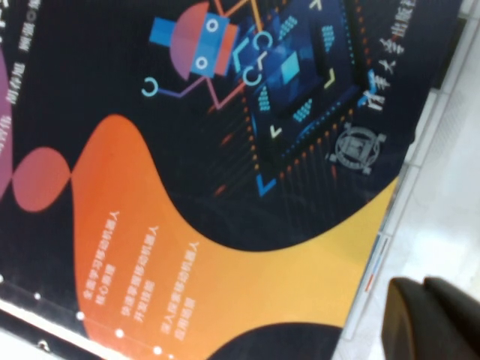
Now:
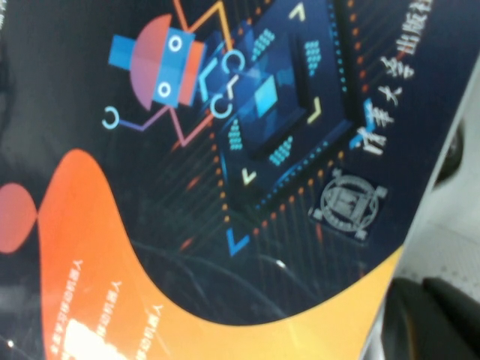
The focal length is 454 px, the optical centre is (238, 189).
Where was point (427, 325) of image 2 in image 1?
on the gripper
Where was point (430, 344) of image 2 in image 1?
on the gripper
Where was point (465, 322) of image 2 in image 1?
on the gripper
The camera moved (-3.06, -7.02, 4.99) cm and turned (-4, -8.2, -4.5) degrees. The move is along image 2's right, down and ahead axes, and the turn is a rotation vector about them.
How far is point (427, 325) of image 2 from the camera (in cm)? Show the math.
Same point in image 1: it moves with the camera, so can't triangulate
Estimated depth ~ 9.0 cm
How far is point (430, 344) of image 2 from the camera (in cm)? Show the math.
Same point in image 1: it moves with the camera, so can't triangulate
Estimated depth ~ 8.3 cm
